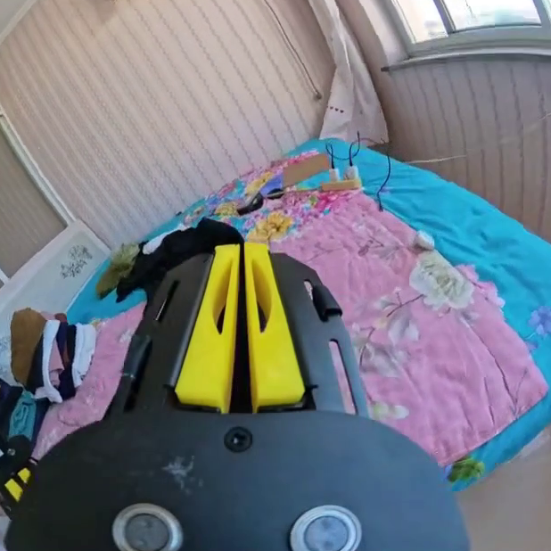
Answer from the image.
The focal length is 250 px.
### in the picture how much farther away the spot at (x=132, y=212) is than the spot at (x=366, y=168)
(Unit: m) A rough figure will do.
approx. 0.8 metres

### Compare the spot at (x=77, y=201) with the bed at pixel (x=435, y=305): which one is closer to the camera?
the bed at pixel (x=435, y=305)

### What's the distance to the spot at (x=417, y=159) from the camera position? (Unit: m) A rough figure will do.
approx. 1.4 metres

